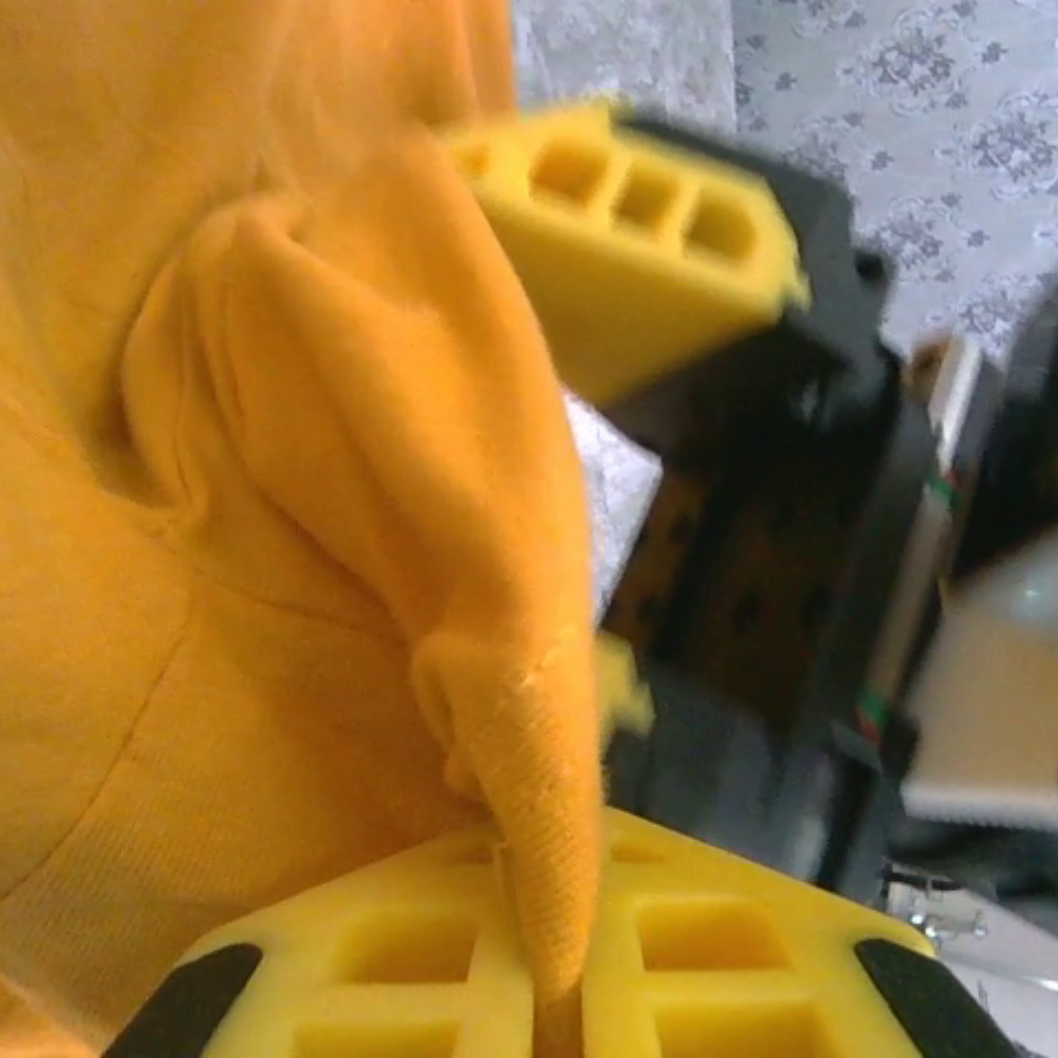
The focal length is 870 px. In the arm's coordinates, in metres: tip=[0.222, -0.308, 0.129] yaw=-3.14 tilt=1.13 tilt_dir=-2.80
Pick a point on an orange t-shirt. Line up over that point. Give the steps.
Orange t-shirt: at (208, 616)
Where the gripper would land: (172, 757)
Offset right in the picture ≈ 0.010 m
Offset up in the picture ≈ 0.018 m
Picture right, in the arm's axes = (cos(yaw), sin(yaw)) = (cos(-3.14), sin(-3.14)) = (-1.000, -0.002)
Picture up, in the arm's axes = (-sin(yaw), cos(yaw)) = (0.002, -1.000)
Move = offset right * picture right + offset up * picture up = 0.010 * (-1.000, -0.002) + 0.018 * (0.002, -1.000) = (-0.010, -0.018) m
New position = tip + move = (0.222, -0.308) + (-0.010, -0.018) = (0.212, -0.326) m
Distance to move = sqrt((-0.010)^2 + (-0.018)^2) = 0.021 m
Lined up already (within 0.02 m)? 0.021 >= 0.02, so no
